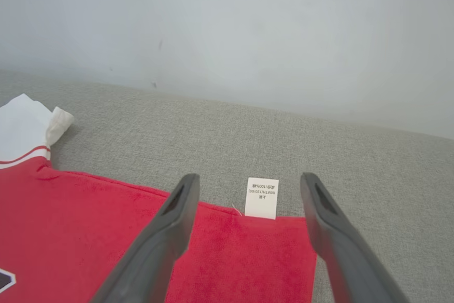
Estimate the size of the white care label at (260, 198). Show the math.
Physical span ≈ 3.1 cm
Opposite edges: (259, 217), (263, 178)
Span in pixels = sqrt((263 - 259)^2 + (217 - 178)^2) = 39 px
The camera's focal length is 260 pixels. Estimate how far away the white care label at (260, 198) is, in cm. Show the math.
Distance = focal length * physical span / span in pixels = 260 * 3.1 / 39 = 20.7 cm
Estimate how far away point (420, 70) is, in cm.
43.9
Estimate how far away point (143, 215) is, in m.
0.20
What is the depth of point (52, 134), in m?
0.25
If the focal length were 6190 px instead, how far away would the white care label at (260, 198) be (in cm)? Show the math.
Distance = focal length * physical span / span in pixels = 6190 * 3.1 / 39 = 492.0 cm
